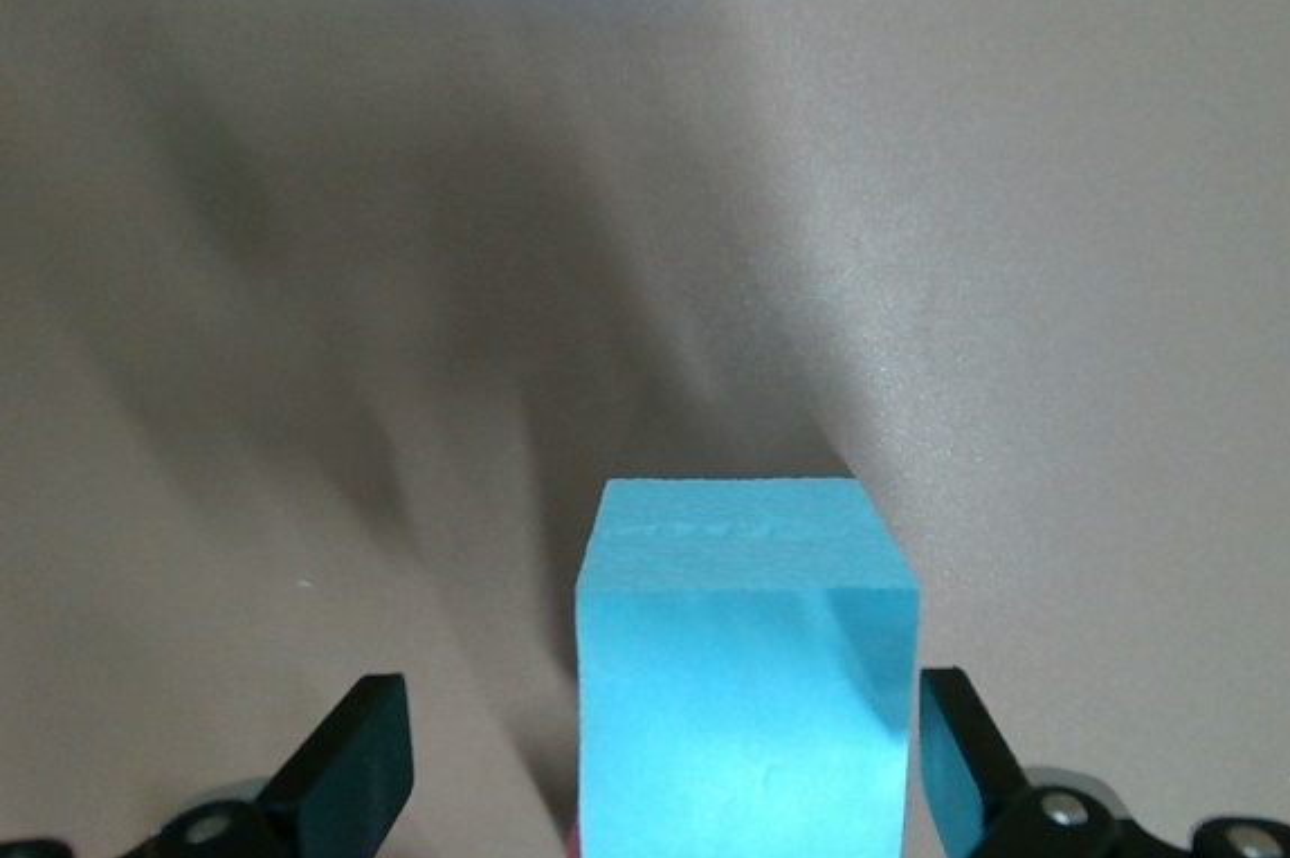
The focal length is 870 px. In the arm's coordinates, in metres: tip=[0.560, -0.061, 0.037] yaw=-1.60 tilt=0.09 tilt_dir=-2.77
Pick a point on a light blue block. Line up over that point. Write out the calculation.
Light blue block: pixel (747, 609)
Going straight down, the gripper lands at: (667, 692)
Offset right in the picture: about 0.014 m
Offset up in the picture: about 0.022 m
Picture right, in the arm's axes = (cos(yaw), sin(yaw)) = (cos(-1.60), sin(-1.60)) = (-0.029, -1.000)
Picture up, in the arm's axes = (-sin(yaw), cos(yaw)) = (1.000, -0.029)
Move = offset right * picture right + offset up * picture up = 0.014 * (-0.029, -1.000) + 0.022 * (1.000, -0.029) = (0.022, -0.015) m
Target = tip + move = (0.560, -0.061) + (0.022, -0.015) = (0.582, -0.076) m
Length of the move = sqrt(0.022^2 + (-0.015)^2) = 0.027 m
Lined up before moving (within 0.02 m)? 0.027 >= 0.02, so no
